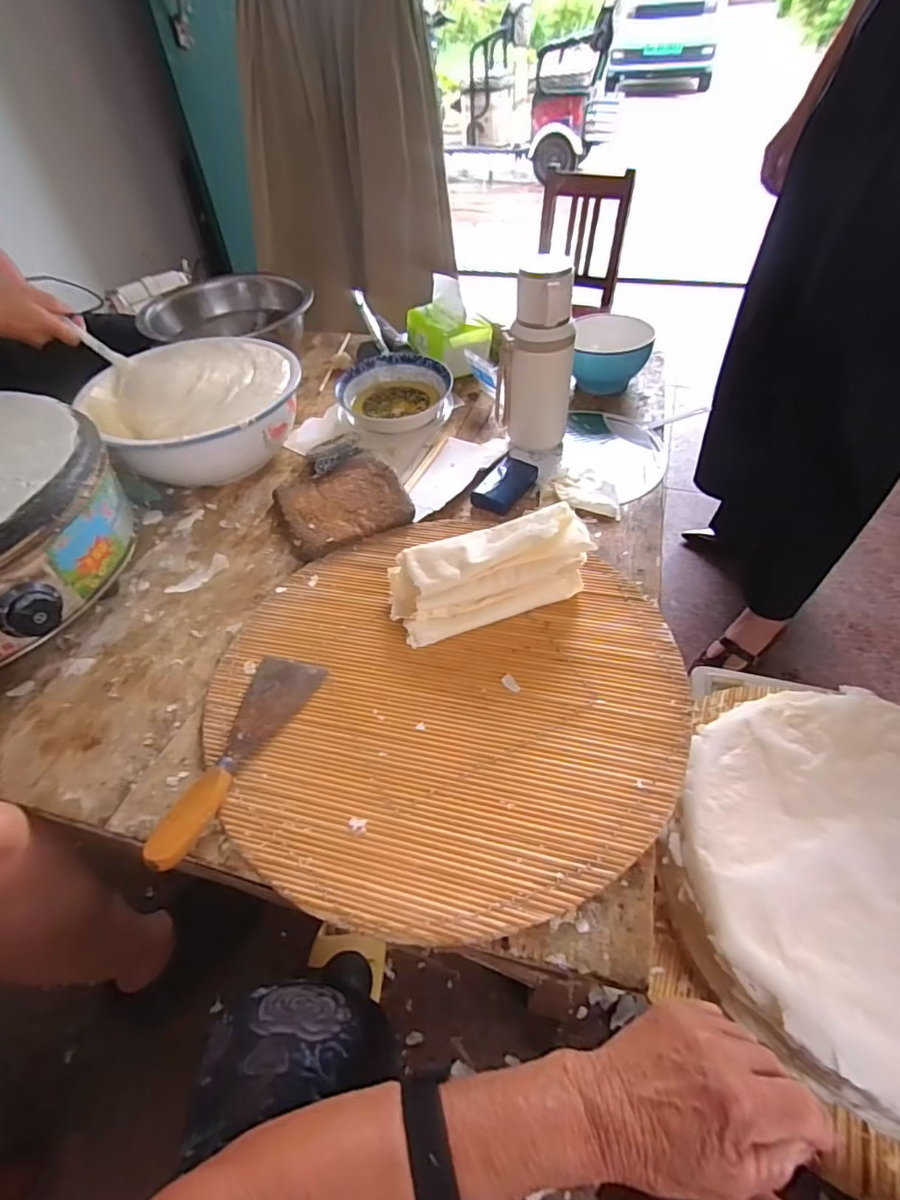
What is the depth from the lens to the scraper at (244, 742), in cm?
45.7
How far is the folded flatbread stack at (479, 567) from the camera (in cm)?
54.0
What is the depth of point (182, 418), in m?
0.70
